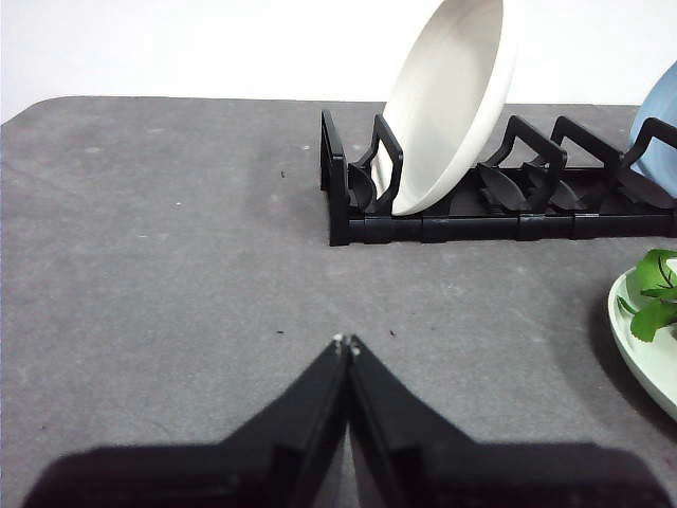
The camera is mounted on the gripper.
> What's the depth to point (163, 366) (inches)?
Its depth is about 11.0 inches.
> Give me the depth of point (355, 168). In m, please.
Looks like 0.473 meters.
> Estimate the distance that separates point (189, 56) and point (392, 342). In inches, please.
Just about 22.4 inches.
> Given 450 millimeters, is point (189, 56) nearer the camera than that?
No
